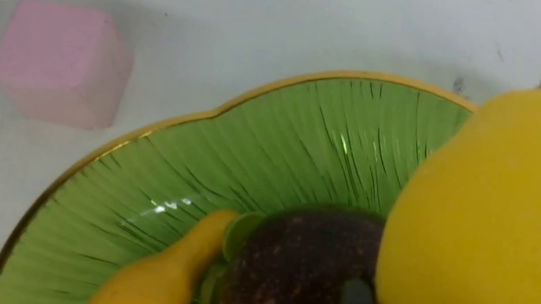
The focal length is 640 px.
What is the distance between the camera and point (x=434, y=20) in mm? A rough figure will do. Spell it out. Two hundred sixty-seven millimetres
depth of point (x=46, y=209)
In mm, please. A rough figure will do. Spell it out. Two hundred five millimetres
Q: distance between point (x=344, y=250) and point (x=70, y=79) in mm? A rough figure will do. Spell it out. One hundred twenty-two millimetres
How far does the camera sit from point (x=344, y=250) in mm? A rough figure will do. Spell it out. One hundred sixty-one millimetres
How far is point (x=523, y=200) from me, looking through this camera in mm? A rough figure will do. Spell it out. Eighty-two millimetres
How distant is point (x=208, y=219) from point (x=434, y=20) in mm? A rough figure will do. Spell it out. One hundred thirty-one millimetres
